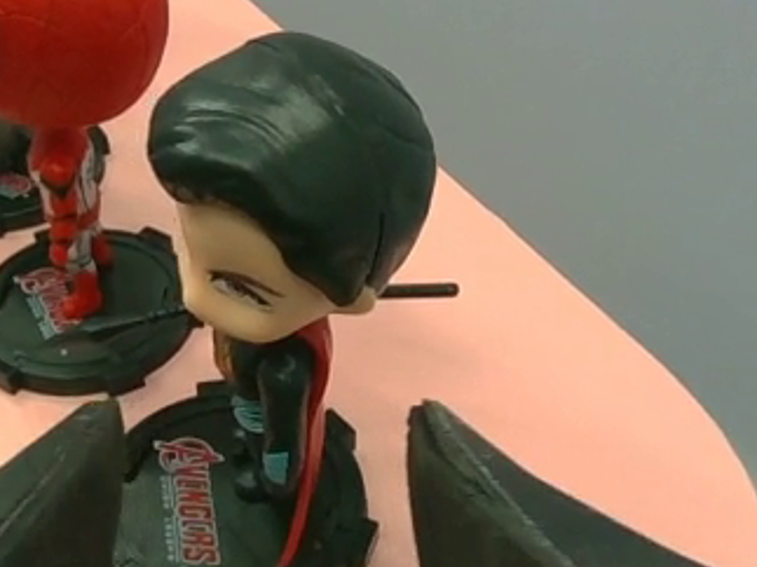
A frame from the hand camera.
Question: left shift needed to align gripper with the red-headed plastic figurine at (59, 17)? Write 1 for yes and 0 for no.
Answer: 1

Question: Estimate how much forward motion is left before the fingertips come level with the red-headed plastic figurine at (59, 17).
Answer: approximately 6.2 centimeters

